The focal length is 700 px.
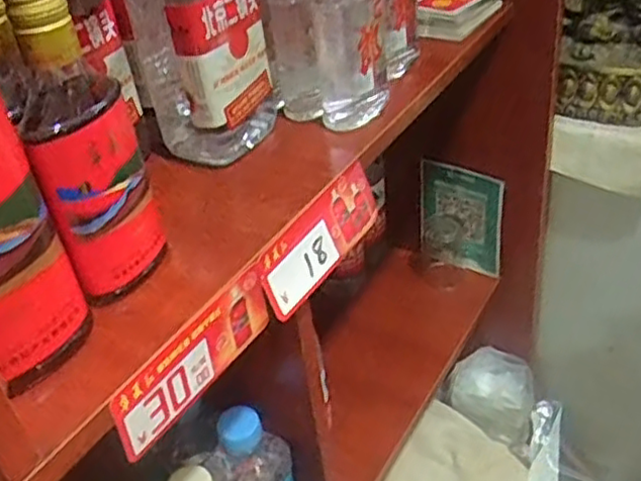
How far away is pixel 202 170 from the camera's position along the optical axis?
48.6 cm

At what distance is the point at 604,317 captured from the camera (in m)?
0.921

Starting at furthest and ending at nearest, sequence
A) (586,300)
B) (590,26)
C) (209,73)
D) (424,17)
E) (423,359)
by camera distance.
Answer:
(586,300)
(423,359)
(590,26)
(424,17)
(209,73)

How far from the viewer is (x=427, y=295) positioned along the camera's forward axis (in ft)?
2.876

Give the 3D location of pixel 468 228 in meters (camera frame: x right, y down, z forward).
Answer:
(0.176, -0.014, 0.835)

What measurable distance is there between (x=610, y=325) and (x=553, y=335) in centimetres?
7.5

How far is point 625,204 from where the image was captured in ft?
2.530

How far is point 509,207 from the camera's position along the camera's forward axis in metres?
0.845

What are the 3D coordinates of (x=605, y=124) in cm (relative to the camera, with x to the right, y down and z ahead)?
(30.1, -12.3, 74.7)

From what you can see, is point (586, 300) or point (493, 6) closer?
point (493, 6)

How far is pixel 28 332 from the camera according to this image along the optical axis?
1.068 feet

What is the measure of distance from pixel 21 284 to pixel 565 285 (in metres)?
0.745

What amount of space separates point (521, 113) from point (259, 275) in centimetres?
45.5

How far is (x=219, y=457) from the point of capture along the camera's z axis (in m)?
0.537

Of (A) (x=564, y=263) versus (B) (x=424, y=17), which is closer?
(B) (x=424, y=17)

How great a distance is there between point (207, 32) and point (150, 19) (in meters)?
0.044

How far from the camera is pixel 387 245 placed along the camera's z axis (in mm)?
895

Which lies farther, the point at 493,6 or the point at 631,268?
the point at 631,268

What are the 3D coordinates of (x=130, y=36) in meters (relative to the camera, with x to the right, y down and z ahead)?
(-0.123, -0.132, 0.456)

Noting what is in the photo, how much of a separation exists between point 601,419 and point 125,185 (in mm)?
859

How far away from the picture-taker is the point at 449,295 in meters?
0.872

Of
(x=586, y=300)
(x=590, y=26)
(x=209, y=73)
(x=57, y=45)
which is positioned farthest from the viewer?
(x=586, y=300)

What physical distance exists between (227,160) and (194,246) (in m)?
0.097
